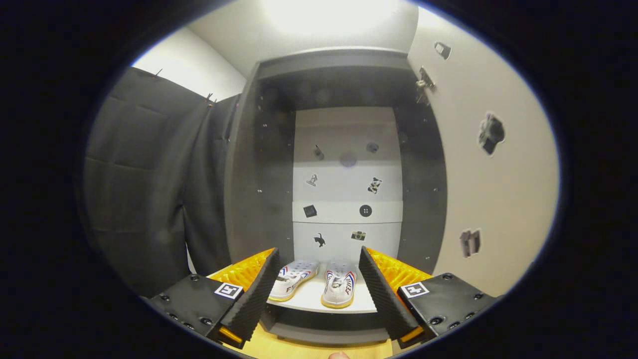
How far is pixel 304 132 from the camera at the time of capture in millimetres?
534

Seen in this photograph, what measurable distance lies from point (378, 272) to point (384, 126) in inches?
20.80

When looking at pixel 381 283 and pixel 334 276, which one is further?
pixel 334 276

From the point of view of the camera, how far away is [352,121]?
0.51 metres

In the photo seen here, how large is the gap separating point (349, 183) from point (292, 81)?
36.3cm

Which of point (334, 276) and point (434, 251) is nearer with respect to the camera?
point (434, 251)

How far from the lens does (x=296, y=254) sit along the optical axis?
0.48 meters

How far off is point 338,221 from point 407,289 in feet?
1.36

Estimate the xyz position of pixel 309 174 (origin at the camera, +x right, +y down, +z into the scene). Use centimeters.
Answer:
(-4.6, -4.1, 51.2)

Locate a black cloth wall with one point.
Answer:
(150, 184)

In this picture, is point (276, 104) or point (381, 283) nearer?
point (381, 283)

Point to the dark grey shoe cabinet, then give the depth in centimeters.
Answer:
(259,164), 30.9 centimeters

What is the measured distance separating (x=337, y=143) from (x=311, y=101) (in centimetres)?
17.9

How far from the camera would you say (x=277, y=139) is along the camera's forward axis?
1.302 feet

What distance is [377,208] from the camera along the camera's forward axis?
0.47 meters

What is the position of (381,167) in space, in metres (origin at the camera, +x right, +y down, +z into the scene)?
(0.179, -0.067, 0.485)

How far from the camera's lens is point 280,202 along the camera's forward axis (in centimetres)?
41.4

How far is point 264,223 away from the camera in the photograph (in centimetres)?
32.0

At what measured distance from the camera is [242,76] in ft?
4.51

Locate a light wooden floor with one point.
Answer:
[303, 349]
